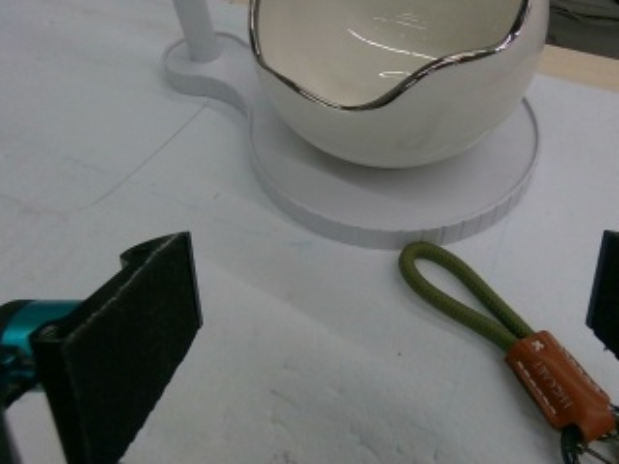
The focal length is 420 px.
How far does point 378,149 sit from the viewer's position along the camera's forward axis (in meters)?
0.176

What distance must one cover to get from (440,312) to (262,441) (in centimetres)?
8.9

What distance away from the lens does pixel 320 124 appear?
17.4 cm

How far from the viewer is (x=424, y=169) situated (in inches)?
8.46

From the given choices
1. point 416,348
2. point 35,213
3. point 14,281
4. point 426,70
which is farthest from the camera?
point 35,213

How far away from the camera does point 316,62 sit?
0.238 meters

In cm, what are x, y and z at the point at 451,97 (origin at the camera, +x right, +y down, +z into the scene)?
(5.3, -5.0, 15.1)

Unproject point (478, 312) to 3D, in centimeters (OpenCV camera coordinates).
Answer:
(7.3, 3.5, 17.5)

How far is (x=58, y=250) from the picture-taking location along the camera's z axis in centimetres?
22.1

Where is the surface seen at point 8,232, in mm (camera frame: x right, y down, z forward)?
(-154, 1, 230)

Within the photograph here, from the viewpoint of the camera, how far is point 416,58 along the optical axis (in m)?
0.234

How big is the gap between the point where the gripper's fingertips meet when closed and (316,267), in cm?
9.2

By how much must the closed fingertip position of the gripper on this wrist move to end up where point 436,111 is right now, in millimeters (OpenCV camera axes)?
(29, -52, 44)

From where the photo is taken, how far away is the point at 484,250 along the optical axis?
198mm

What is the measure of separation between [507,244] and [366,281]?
73 mm

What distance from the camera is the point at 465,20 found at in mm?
207

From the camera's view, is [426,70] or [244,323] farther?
[244,323]

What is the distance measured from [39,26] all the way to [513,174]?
38.9cm

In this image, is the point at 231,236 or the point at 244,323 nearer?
the point at 244,323

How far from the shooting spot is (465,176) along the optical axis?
0.210 m

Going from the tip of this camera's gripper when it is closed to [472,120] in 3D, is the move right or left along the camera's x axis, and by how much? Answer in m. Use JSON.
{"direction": "right", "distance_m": 0.047}

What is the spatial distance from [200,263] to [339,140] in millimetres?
90

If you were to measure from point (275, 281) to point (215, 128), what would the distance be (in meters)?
0.120

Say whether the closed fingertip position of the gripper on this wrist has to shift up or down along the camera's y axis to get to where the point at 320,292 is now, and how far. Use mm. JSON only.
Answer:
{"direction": "down", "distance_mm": 21}

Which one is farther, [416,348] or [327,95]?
[327,95]

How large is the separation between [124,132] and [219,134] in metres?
0.060

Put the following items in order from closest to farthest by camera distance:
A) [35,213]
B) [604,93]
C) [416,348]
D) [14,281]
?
1. [416,348]
2. [14,281]
3. [35,213]
4. [604,93]
